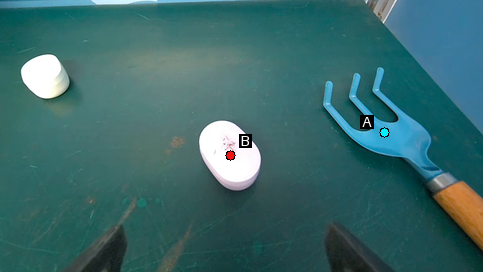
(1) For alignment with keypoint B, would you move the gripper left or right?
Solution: right
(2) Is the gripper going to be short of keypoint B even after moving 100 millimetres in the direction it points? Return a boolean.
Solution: false
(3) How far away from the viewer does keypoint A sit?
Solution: 194 millimetres
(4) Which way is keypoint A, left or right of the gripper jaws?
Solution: right
